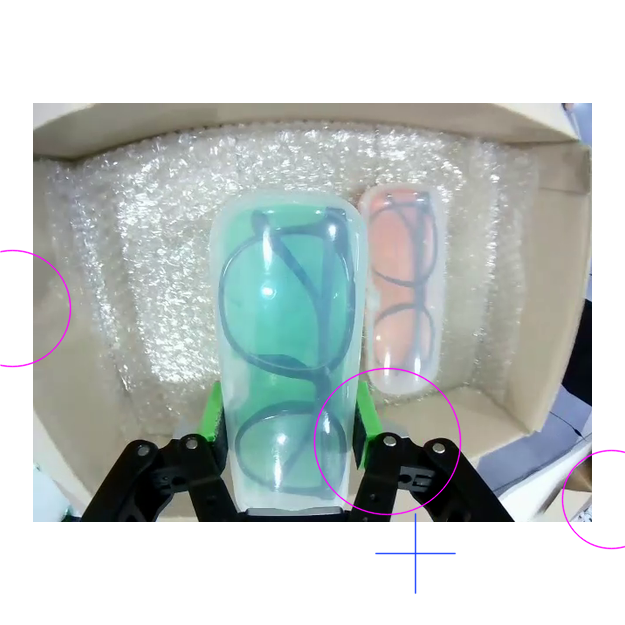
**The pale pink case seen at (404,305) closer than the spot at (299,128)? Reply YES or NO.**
NO

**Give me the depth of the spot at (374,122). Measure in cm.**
18.2 cm

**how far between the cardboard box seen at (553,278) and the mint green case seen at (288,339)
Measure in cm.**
22.2 cm

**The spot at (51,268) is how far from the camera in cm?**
14.8 cm

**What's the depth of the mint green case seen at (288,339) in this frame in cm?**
10.9 cm

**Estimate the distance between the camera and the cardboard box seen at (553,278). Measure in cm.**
19.9 cm

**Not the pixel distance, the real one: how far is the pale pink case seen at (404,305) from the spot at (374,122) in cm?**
13.3 cm

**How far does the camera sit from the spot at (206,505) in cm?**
7.0 cm

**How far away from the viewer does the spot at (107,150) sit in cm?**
15.4 cm

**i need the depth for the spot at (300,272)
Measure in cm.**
10.6 cm

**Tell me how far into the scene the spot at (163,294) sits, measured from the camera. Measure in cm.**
21.1 cm

